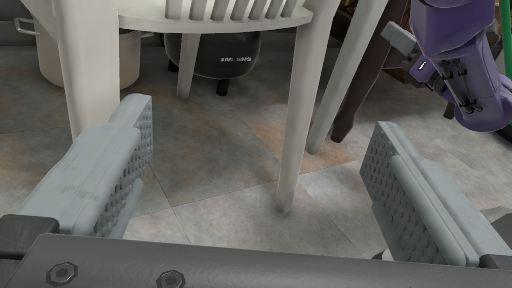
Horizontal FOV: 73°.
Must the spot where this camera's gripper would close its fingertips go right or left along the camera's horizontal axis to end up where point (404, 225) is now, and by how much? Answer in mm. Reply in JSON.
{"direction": "right", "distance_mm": 47}

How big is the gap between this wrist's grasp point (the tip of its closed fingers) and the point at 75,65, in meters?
0.246

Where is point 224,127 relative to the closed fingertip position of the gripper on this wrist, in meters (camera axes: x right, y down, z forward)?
(-0.088, -0.041, 0.790)

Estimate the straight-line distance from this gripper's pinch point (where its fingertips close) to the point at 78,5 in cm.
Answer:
23.8

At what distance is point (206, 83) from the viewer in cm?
112.3

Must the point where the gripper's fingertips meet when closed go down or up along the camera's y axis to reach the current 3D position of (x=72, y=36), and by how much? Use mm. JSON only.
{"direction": "up", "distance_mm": 91}

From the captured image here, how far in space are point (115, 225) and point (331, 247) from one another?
638 mm

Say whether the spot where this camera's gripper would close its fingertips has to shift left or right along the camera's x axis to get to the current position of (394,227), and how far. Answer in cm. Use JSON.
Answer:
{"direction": "right", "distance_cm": 4.7}

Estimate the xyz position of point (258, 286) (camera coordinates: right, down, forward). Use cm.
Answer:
(0.0, 2.5, 6.0)

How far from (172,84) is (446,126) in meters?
1.002

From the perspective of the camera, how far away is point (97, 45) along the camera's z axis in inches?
12.73

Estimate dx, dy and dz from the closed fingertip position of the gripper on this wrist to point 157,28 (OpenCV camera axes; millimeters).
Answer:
(-104, -116, 205)

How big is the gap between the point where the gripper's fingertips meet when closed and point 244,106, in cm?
91.5

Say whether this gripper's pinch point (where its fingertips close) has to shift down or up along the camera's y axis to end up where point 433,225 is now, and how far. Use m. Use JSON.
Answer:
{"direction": "down", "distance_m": 0.026}

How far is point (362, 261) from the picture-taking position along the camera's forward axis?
0.223ft

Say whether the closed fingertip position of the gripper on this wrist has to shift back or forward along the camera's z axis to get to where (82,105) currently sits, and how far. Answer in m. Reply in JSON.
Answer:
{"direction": "forward", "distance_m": 0.185}

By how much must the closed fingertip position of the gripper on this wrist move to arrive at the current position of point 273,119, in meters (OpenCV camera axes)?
(0.049, -0.070, 0.886)

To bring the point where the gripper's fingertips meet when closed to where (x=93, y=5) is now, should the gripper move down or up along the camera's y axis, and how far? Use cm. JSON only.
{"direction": "up", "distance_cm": 11.7}

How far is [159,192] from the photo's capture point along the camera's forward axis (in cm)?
70.0

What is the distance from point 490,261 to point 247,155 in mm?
787
